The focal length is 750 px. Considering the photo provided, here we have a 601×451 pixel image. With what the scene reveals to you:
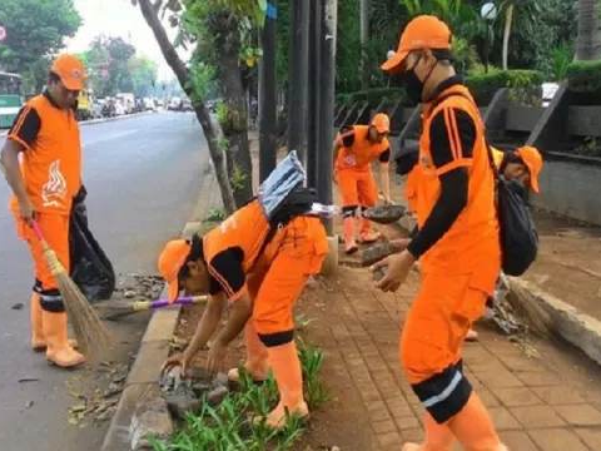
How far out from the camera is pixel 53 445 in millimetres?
3696

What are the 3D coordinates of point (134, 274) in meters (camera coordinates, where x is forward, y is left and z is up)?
(7.00, 1.54, -0.46)

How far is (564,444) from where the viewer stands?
325 centimetres

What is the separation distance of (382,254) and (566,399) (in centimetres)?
188

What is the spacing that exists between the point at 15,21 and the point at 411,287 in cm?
5654

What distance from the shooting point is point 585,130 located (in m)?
8.96

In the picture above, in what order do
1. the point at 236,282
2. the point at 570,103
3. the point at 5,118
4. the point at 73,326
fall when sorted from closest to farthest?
the point at 236,282, the point at 73,326, the point at 570,103, the point at 5,118

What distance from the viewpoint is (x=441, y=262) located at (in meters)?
2.71

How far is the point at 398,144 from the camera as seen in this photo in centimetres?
1649

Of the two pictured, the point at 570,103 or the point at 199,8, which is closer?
the point at 199,8

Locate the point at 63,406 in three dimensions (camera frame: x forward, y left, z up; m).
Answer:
(4.14, 1.31, -1.00)

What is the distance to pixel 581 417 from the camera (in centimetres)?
351

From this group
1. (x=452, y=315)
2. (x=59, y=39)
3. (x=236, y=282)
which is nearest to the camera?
(x=452, y=315)

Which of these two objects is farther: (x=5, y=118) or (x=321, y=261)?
(x=5, y=118)

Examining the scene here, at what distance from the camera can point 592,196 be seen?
26.7ft

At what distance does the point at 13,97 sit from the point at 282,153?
65.0ft

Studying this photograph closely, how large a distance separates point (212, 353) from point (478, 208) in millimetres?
1503

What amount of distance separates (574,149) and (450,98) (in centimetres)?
725

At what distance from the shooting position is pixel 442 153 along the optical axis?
2.58m

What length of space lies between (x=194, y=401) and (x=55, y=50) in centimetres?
6063

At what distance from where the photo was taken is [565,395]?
3.79 m

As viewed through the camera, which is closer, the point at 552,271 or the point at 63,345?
the point at 63,345

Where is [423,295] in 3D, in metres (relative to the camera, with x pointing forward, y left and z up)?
(2.75, -0.45, -0.26)
